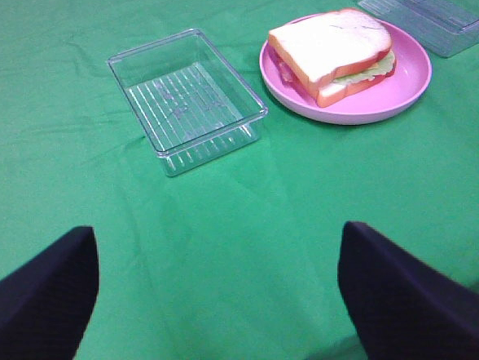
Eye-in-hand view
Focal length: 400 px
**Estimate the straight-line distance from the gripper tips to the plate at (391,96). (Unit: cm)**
Around 44.7 centimeters.

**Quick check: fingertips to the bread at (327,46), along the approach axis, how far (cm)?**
Around 41.1 centimeters.

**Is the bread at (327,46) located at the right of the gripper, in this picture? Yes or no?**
Yes.

